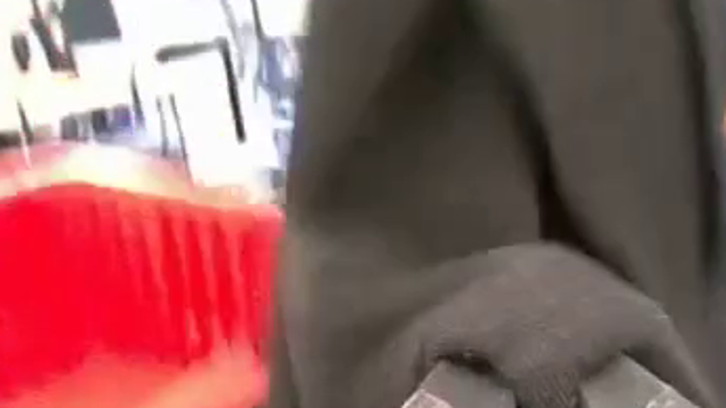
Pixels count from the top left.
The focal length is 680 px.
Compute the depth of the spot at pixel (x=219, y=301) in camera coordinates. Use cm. 66.3 centimetres
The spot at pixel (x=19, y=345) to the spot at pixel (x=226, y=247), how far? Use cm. 22.1 centimetres
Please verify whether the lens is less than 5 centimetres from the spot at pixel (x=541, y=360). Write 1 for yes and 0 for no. 0
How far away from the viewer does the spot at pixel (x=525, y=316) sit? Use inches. 3.4 inches
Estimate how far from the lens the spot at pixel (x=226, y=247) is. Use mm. 638 millimetres
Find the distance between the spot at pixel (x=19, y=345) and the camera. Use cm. 68.0 centimetres
